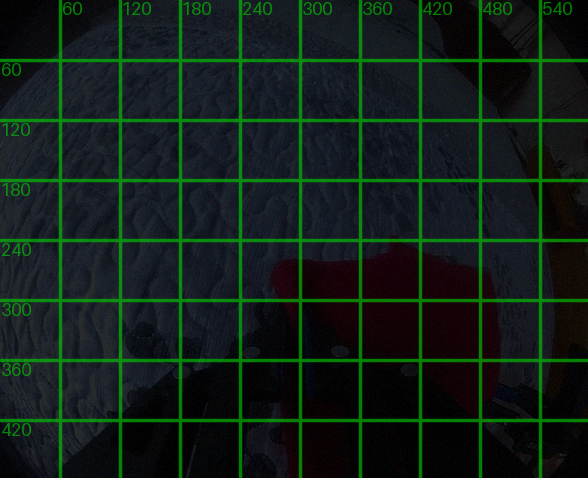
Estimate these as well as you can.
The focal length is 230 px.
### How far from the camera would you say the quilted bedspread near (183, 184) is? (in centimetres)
13.9 centimeters

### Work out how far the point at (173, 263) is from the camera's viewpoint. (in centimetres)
12.1 centimeters

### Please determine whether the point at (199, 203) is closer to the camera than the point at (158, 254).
no

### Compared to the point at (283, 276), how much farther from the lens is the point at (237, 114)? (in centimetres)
4.2 centimeters

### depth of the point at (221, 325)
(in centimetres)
12.1 centimeters

